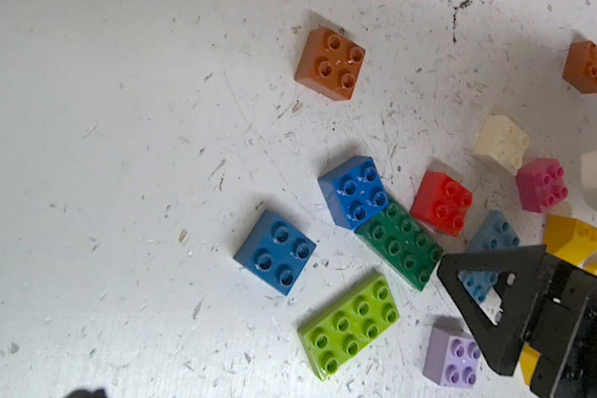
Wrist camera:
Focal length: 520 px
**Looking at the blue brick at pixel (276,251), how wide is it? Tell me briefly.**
1.4 inches, roughly.

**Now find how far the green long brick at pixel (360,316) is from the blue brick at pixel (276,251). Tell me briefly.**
Roughly 2.9 inches.

